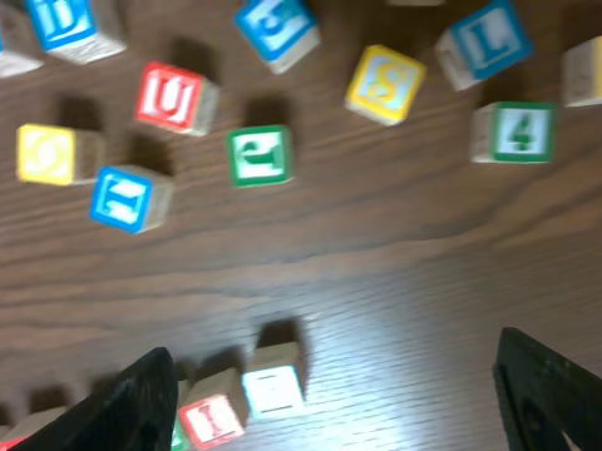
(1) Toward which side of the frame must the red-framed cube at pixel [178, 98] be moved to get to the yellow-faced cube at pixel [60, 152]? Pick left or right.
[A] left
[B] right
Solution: [A]
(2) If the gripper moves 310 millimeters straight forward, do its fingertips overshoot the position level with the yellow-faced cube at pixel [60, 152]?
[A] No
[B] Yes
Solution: [B]
